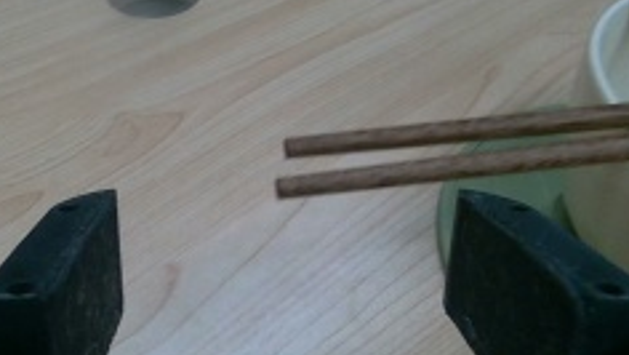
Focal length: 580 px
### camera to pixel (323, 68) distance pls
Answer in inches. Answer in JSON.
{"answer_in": 10.7}

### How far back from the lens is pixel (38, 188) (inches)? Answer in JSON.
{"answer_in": 8.1}

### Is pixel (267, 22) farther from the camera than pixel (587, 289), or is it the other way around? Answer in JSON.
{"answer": "pixel (267, 22)"}

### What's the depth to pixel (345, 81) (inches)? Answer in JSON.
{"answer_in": 10.5}

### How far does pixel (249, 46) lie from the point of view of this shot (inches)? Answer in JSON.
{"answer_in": 10.9}

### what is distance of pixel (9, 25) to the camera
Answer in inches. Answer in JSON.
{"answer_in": 10.7}

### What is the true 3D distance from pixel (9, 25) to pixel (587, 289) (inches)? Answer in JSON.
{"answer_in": 11.2}

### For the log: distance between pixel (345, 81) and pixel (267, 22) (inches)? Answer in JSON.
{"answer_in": 2.2}

